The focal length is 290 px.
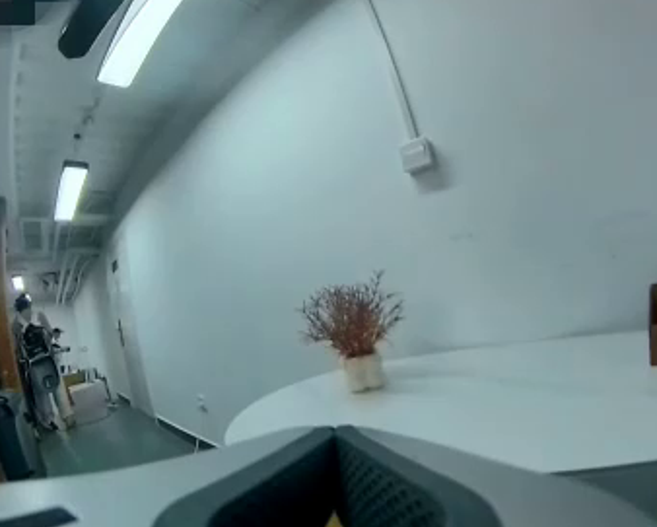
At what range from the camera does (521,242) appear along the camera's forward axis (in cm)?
69.0

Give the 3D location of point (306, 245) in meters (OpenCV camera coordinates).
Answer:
(-0.089, -0.070, 1.164)

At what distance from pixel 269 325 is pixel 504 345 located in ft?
3.220

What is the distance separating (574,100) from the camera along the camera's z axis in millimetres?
575

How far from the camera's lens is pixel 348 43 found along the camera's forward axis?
1003 mm

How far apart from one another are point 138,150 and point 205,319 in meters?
1.901

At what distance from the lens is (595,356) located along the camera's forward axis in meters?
0.450

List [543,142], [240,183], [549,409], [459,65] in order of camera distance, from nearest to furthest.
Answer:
[549,409] → [543,142] → [459,65] → [240,183]

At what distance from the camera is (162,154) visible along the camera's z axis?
2106mm

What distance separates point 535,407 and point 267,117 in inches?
56.46

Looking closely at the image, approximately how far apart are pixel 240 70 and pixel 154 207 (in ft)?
4.427

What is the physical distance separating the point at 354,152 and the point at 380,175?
141 mm

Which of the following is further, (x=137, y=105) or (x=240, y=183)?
(x=137, y=105)

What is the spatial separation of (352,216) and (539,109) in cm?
66.0

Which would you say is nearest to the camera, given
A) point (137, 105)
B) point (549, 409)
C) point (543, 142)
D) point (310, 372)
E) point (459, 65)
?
point (549, 409)

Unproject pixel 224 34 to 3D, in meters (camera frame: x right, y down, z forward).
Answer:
(-0.629, -1.403, 1.495)

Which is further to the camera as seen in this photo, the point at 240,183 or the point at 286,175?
the point at 240,183

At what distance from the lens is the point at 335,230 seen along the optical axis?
3.525ft

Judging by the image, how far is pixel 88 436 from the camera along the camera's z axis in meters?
2.450

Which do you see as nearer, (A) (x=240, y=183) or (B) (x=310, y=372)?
(B) (x=310, y=372)

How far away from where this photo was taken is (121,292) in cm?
301.2

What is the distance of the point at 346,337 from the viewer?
24.98 inches

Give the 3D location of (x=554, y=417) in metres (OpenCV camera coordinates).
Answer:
(0.319, 0.211, 0.317)
